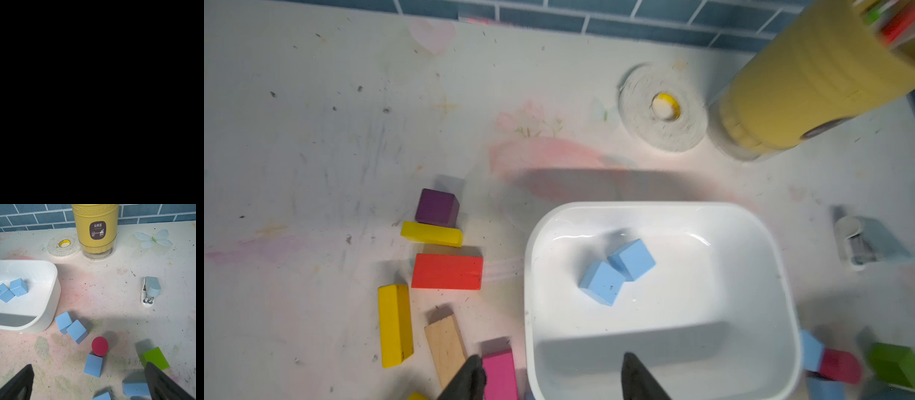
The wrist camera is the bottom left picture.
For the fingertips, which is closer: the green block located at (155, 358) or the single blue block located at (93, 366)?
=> the single blue block
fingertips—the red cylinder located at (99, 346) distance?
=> 4.4 inches
